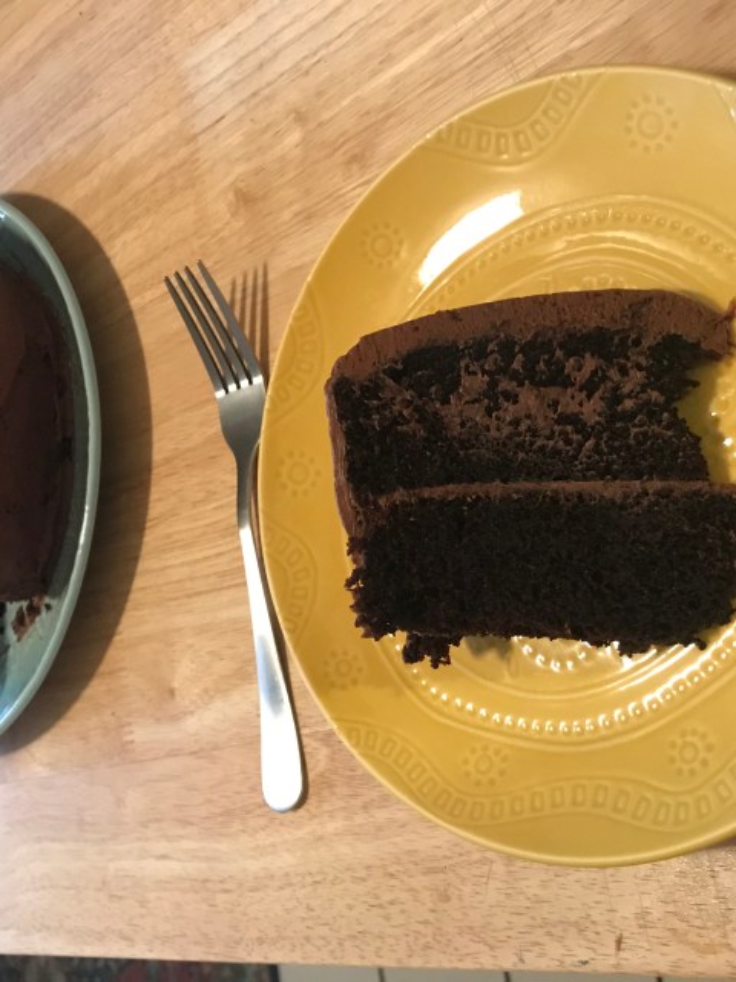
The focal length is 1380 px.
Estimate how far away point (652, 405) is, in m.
0.391
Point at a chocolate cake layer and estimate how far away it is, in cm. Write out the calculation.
Pixel: (523, 395)
Endpoints: (330, 425), (726, 349)
Size in pixels = √((726 - 330)² + (425 - 349)²) = 403 px
Real size ≈ 11.8 cm
Distance = focal length · real size / size in pixels = 1380 · 11.8 / 403 = 40.4 cm
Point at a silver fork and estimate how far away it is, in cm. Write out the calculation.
Pixel: (243, 442)
Endpoints: (201, 263), (284, 810)
Size in pixels = √((284 - 201)² + (810 - 263)²) = 553 px
Real size ≈ 18.8 cm
Distance = focal length · real size / size in pixels = 1380 · 18.8 / 553 = 46.9 cm
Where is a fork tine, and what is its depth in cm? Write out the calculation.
Pixel: (233, 326)
Endpoints: (200, 261), (261, 381)
Size in pixels = √((261 - 200)² + (381 - 261)²) = 135 px
Real size ≈ 4.6 cm
Distance = focal length · real size / size in pixels = 1380 · 4.6 / 135 = 47.0 cm
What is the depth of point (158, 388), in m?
0.506
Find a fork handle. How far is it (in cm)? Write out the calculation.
Pixel: (269, 672)
Endpoints: (241, 464), (287, 810)
Size in pixels = √((287 - 241)² + (810 - 464)²) = 349 px
Real size ≈ 11.4 cm
Distance = focal length · real size / size in pixels = 1380 · 11.4 / 349 = 45.1 cm
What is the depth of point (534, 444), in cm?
40.7
